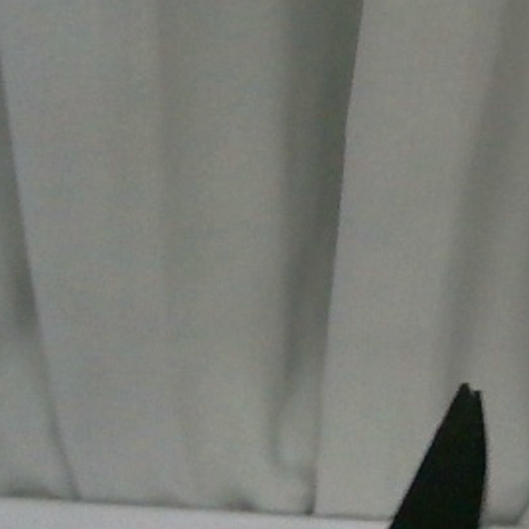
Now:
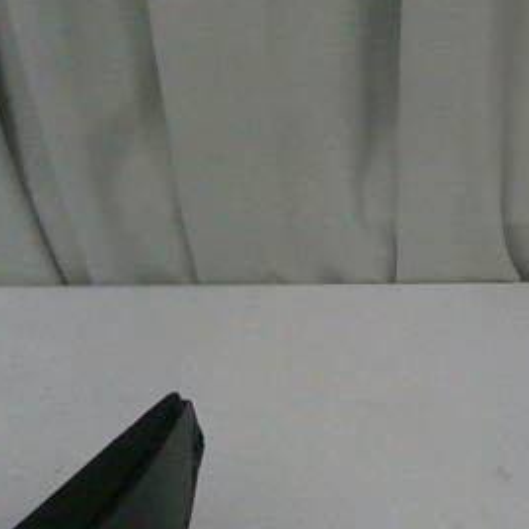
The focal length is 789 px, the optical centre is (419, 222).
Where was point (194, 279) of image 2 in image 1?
[75, 495]
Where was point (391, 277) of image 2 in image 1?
[309, 508]
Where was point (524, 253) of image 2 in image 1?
hidden
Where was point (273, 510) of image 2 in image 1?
out of view
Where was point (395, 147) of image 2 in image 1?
[321, 389]
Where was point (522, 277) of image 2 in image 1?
hidden
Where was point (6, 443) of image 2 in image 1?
out of view
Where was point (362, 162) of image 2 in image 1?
[280, 401]
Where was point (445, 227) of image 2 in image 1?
[374, 472]
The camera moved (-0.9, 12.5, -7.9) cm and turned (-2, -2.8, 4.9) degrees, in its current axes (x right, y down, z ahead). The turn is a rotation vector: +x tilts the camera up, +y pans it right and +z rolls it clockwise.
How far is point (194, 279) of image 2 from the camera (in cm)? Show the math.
Same point in image 1: (75, 495)
Lens distortion: small
Without the rotation = (75, 495) rotated by (2, 2.8, -4.9) degrees = (146, 485)
Parallax in y = 485 − 279 = 206 px
Pixels from centre = 485 − 222 = 263 px
Depth = (focal length × move down − pixels from centre × move ahead) ÷ parallax = (789 × 12.5 − 263 × (-7.9)) ÷ 206 = (9862.5 − (-2077.7)) ÷ 206 = 11940.2 ÷ 206 = 58.0 cm
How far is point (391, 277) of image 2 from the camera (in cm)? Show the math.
Same point in image 1: (309, 508)
Lens distortion: small
Without the rotation = (309, 508) rotated by (2, 2.8, -4.9) degrees = (372, 482)
Parallax in y = 482 − 277 = 205 px
Pixels from centre = 482 − 222 = 260 px
Depth = (focal length × move down − pixels from centre × move ahead) ÷ parallax = (789 × 12.5 − 260 × (-7.9)) ÷ 205 = (9862.5 − (-2054)) ÷ 205 = 11916.5 ÷ 205 = 58.1 cm
